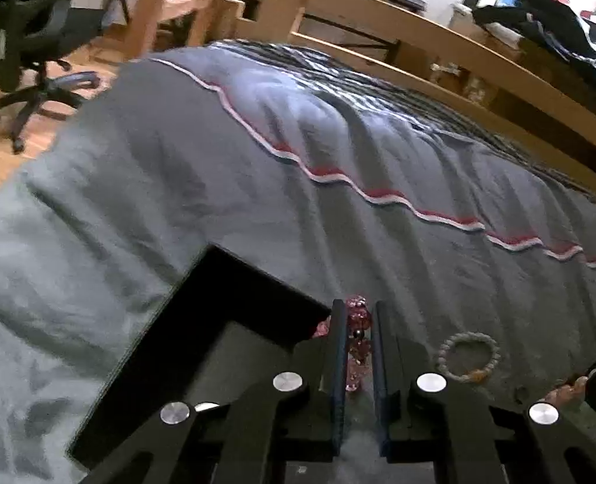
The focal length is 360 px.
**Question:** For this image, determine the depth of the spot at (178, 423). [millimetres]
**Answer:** 70 mm

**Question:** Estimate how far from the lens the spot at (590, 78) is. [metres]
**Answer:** 0.63 m

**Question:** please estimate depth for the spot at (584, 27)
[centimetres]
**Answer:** 66 cm

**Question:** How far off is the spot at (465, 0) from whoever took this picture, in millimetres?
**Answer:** 1389 mm

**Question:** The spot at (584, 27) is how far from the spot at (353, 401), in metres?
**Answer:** 1.15 m

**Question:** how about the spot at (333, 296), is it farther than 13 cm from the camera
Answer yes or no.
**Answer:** Yes

